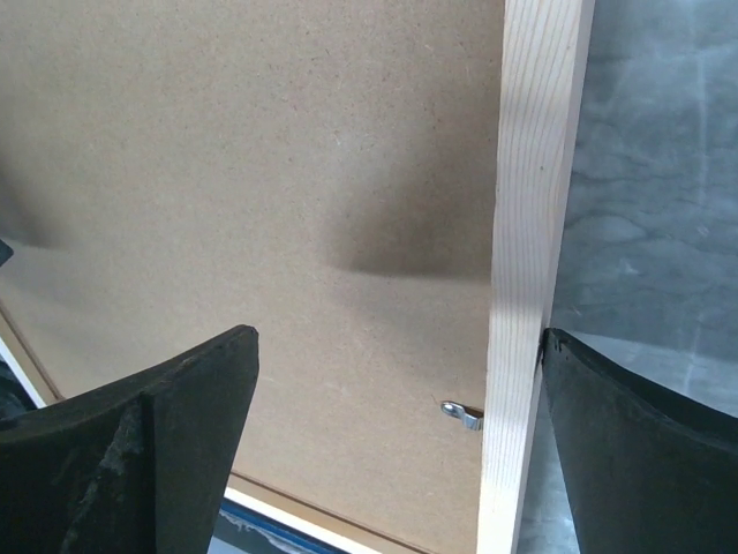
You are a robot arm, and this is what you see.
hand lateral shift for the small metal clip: 2.6 cm to the right
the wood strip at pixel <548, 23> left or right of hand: right
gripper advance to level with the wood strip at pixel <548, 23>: 2.3 cm
